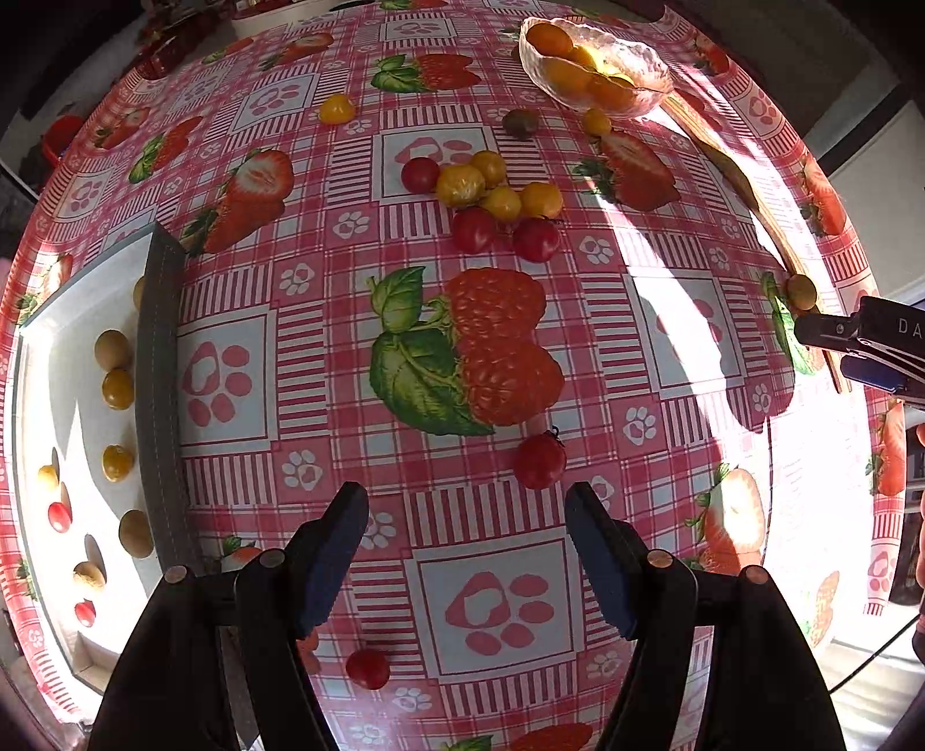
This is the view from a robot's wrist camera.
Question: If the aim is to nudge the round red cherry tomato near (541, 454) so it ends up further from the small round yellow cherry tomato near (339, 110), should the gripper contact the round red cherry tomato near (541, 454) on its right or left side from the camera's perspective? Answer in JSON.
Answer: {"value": "left"}

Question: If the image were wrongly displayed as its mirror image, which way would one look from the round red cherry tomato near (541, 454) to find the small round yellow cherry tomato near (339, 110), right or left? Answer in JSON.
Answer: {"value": "right"}

